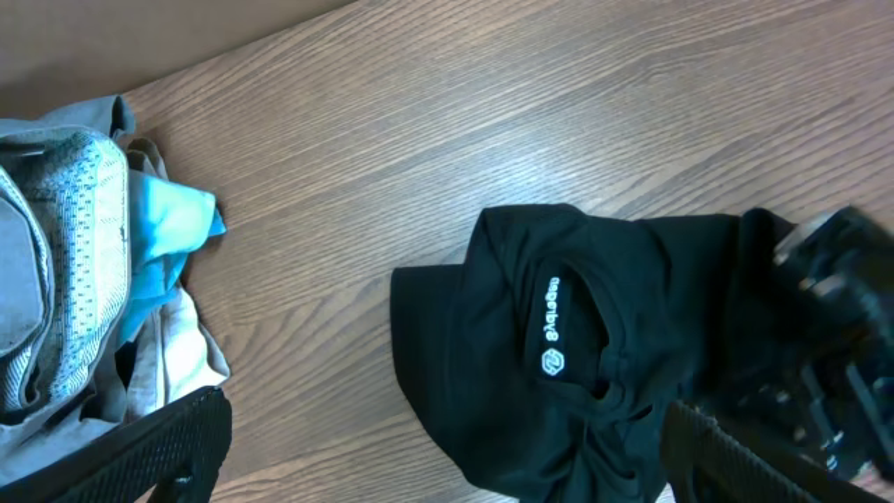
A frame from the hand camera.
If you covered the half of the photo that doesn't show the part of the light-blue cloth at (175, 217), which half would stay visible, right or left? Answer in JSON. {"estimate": "left"}
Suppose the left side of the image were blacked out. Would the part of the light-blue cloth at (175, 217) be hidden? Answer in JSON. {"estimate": "yes"}
